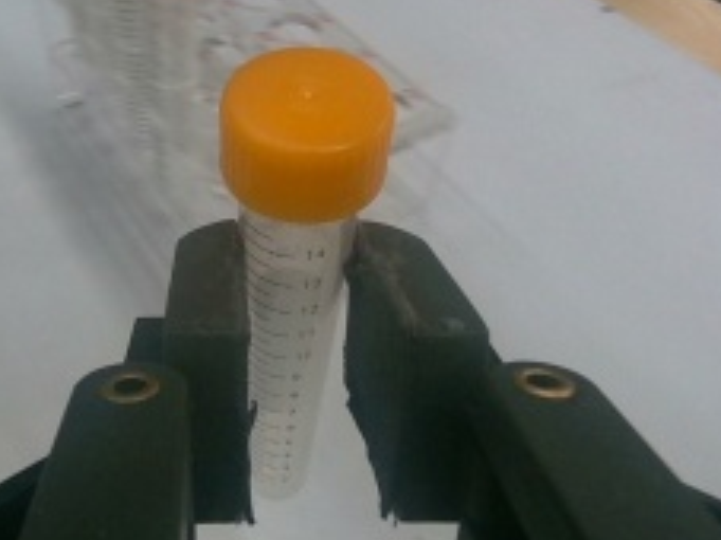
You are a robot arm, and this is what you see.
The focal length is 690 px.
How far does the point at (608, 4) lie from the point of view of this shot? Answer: 18.0 inches.
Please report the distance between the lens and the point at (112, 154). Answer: 11.2 inches.
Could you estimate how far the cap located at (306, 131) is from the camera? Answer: 2.6 inches.
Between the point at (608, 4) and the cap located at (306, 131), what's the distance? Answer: 17.5 inches.
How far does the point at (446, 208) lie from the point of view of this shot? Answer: 11.7 inches.
